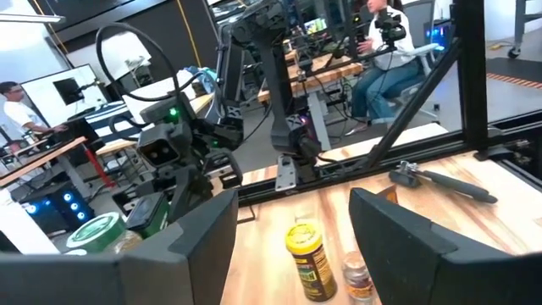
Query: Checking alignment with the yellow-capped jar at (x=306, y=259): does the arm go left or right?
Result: Right
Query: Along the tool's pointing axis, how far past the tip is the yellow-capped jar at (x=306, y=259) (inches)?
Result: 7.5 inches
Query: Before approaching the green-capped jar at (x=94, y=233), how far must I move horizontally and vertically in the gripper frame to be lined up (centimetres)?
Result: Left 16.0 centimetres, then down 8.4 centimetres
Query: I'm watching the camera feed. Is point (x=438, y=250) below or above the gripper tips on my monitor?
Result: Below
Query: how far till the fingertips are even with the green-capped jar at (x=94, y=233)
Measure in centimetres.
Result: 9.5 centimetres
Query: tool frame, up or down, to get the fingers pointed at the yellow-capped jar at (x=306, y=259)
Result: Down
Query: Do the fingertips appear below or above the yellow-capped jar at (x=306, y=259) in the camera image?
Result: Above
